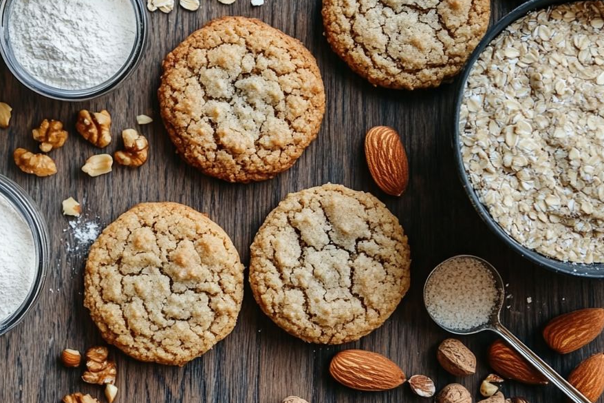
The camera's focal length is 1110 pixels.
the whole almond seen at (366, 370) end-to-end length: 2.8 centimetres.
the whole almond seen at (366, 370) width, estimated: 1.4 centimetres.
straight-line distance the spoon handle seen at (550, 374) to the metal measuring spoon seen at (516, 340): 1.7 centimetres.
dist the whole almond seen at (366, 370) to the baked cookie seen at (404, 5): 13.2 centimetres.
the whole almond seen at (366, 370) depth estimate: 40.2 centimetres.
